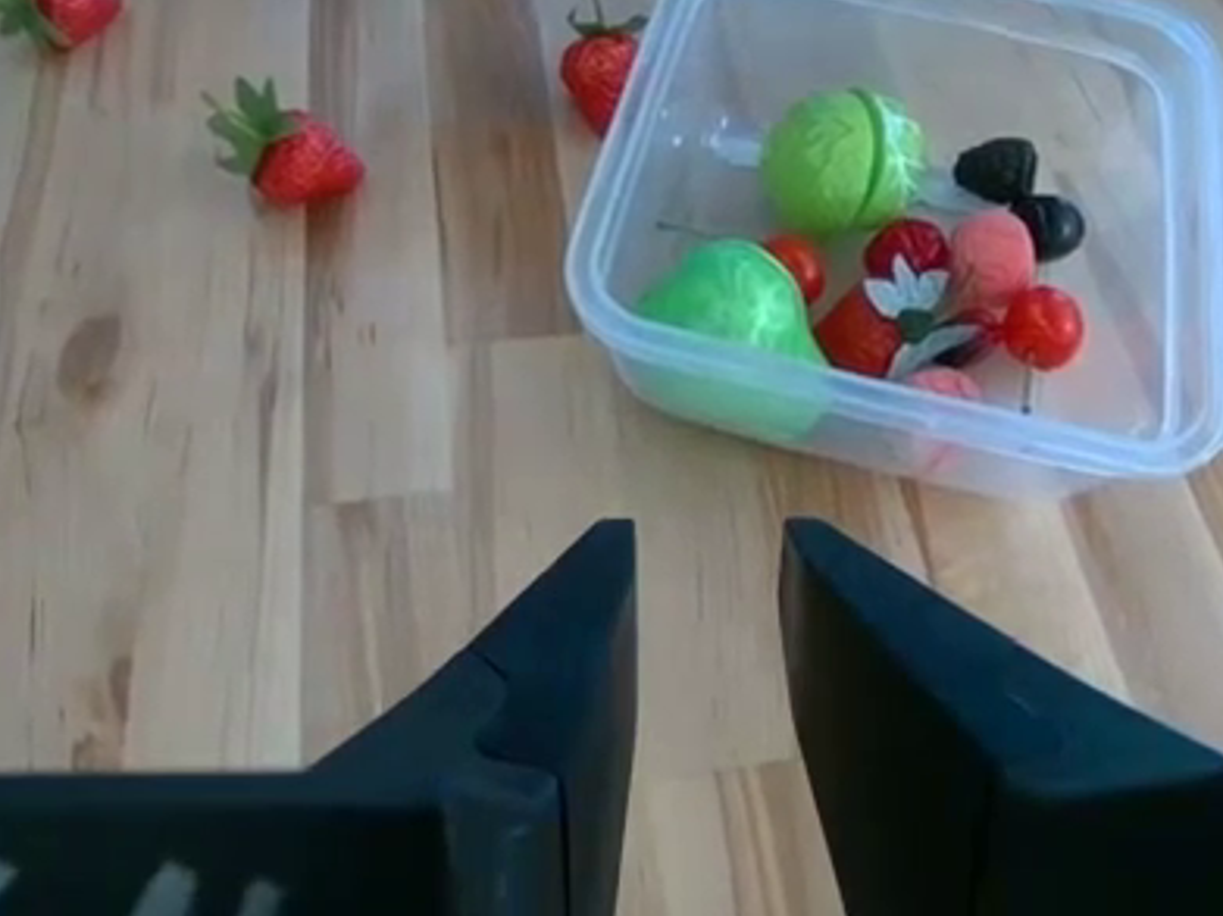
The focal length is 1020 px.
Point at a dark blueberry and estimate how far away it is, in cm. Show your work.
Position in the image: (999, 164)
Edges: (955, 171), (1033, 171)
Span in pixels = 1033 - 955 = 78 px
True span: about 2.5 cm
Depth = focal length * true span / span in pixels = 1020 * 2.5 / 78 = 32.7 cm
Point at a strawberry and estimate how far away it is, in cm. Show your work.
Position in the image: (304, 170)
Edges: (247, 176), (304, 114)
Span in pixels = sqrt((304 - 247)^2 + (176 - 114)^2) = 84 px
True span: about 2.8 cm
Depth = focal length * true span / span in pixels = 1020 * 2.8 / 84 = 34.0 cm
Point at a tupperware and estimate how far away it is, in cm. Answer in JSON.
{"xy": [908, 4], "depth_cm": 34.6}
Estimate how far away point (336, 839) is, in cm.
3.6
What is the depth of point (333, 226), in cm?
33.3
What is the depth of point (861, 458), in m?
0.29
